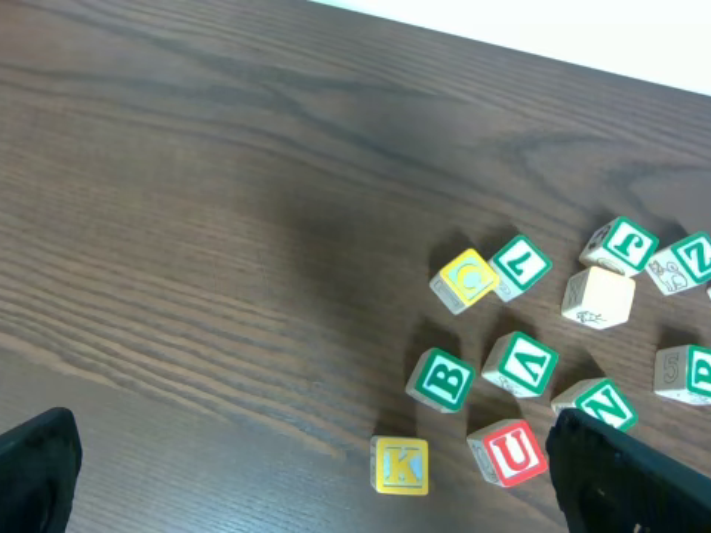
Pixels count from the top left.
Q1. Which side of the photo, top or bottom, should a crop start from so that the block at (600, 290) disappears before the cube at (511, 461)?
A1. top

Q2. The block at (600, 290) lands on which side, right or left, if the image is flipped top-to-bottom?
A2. right

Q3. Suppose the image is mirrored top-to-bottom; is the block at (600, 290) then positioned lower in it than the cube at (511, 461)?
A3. yes

